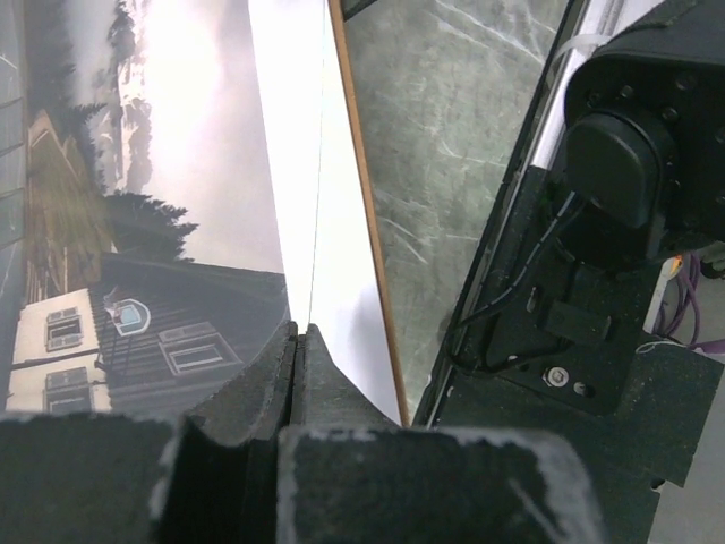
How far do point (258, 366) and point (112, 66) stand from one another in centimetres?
21.3

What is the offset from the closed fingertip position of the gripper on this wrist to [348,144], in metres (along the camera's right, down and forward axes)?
(0.013, -0.068, 0.042)

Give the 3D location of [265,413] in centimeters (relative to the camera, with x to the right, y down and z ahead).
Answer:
(-1.6, 2.3, 7.9)

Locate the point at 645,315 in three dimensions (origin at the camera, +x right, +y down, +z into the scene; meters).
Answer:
(0.145, 0.023, 0.263)

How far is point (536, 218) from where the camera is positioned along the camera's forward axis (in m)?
0.280

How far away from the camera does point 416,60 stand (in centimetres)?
30.1

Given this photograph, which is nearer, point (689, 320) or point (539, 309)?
point (539, 309)

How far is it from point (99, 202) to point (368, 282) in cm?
15.1

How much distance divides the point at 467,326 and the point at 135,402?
0.171m

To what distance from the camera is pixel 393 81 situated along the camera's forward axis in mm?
298

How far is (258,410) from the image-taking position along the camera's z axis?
8.0 cm

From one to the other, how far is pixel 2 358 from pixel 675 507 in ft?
1.198

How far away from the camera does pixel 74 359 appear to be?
0.232 m

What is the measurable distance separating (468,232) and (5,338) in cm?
27.1

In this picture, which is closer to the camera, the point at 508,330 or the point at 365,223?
the point at 365,223

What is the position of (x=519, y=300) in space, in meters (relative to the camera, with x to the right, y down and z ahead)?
(0.082, 0.015, 0.266)

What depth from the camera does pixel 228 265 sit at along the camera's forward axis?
0.201 meters

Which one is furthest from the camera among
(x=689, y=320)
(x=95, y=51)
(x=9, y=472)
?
(x=689, y=320)

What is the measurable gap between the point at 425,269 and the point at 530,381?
80mm

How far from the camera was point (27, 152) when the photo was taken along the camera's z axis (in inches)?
10.49

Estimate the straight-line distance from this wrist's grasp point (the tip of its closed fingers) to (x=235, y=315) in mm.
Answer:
59

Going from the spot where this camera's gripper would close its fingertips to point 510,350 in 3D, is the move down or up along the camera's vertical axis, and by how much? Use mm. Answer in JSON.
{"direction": "down", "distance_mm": 23}

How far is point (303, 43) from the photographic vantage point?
198mm

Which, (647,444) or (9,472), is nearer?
(9,472)

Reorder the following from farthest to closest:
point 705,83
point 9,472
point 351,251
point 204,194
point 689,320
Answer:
point 689,320 → point 204,194 → point 351,251 → point 705,83 → point 9,472

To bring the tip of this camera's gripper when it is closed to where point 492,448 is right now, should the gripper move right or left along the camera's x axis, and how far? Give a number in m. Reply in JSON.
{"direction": "right", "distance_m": 0.028}

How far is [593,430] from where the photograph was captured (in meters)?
0.259
